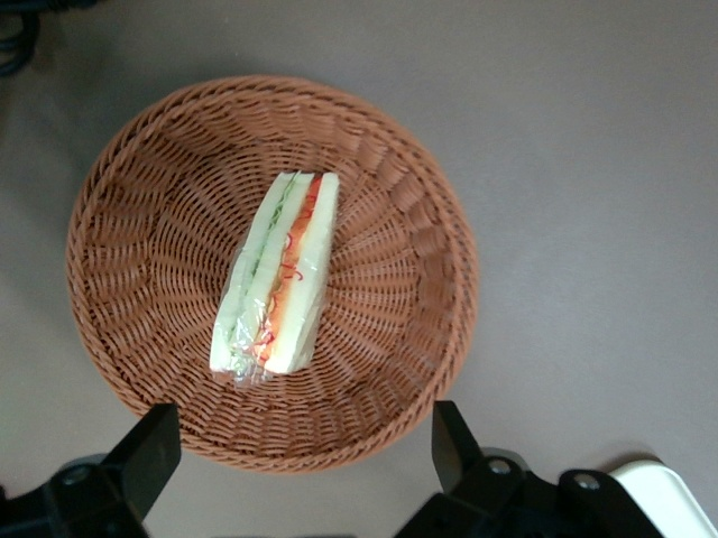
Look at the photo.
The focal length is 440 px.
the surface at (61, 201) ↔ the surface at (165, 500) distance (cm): 29.5
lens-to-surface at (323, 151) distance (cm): 32.2
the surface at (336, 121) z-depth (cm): 28.8
